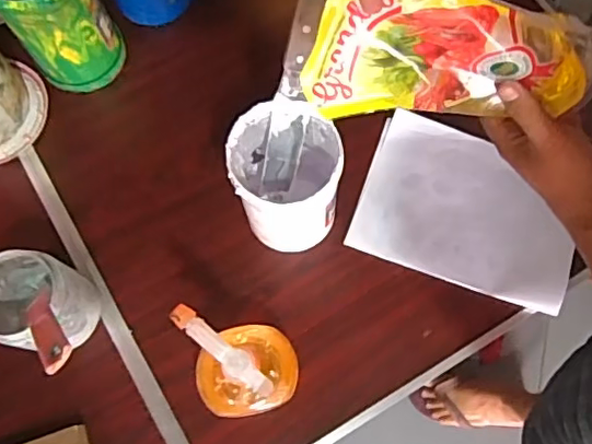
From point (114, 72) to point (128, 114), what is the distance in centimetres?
4.9

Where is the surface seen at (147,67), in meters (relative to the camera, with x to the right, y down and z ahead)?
(-0.167, -0.174, 0.706)

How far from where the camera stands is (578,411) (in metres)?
0.653

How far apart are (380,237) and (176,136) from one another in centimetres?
24.8

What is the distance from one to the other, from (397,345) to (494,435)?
2.299ft

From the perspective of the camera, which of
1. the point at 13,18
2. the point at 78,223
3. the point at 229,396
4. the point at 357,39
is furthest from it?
the point at 78,223

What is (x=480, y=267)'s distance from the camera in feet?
2.026

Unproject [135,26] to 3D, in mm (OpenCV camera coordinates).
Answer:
(-181, -220, 710)

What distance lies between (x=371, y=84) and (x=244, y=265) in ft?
0.892

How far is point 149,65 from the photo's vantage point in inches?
27.84

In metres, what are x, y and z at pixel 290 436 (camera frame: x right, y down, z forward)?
(-0.005, 0.203, 0.579)

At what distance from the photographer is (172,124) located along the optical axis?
2.252ft

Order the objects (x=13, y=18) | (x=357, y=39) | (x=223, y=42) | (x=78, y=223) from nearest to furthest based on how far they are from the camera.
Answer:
(x=357, y=39), (x=13, y=18), (x=78, y=223), (x=223, y=42)

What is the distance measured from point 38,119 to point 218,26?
0.227 m

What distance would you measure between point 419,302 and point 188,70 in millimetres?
366

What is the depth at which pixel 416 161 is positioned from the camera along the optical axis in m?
0.667

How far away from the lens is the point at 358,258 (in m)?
0.627

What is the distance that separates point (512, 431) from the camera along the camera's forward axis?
1.174 m

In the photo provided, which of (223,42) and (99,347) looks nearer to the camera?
(99,347)

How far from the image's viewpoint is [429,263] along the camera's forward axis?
2.040 feet

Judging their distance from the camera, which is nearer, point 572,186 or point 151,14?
point 572,186

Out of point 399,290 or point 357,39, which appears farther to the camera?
point 399,290

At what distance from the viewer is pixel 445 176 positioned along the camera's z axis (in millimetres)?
662
